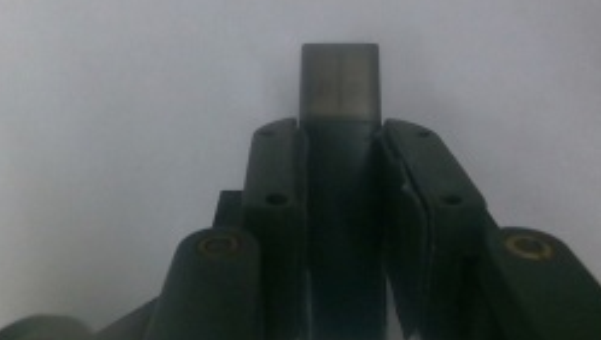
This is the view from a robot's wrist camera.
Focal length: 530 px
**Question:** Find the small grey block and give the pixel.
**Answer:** (339,83)

